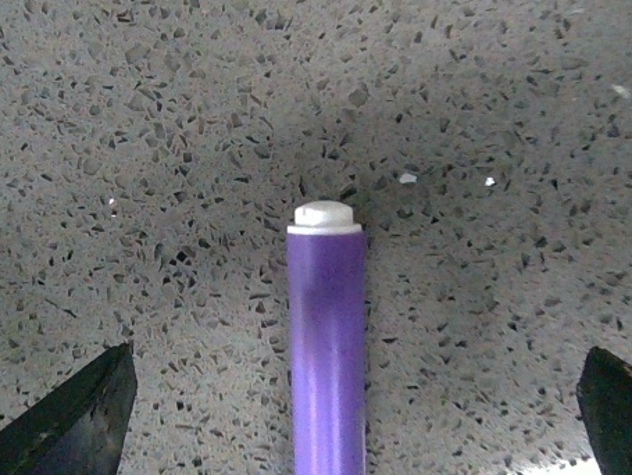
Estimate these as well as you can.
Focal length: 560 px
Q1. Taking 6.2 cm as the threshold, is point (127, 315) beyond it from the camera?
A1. yes

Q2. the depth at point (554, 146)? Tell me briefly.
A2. Roughly 11.9 cm.

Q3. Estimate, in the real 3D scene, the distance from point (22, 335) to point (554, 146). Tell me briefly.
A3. Around 12.4 cm, point to point.

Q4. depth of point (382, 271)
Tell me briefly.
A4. 12.1 cm or so.

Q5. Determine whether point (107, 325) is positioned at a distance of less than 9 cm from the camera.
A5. no

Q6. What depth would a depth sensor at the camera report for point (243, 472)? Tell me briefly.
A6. Close to 12.4 cm.

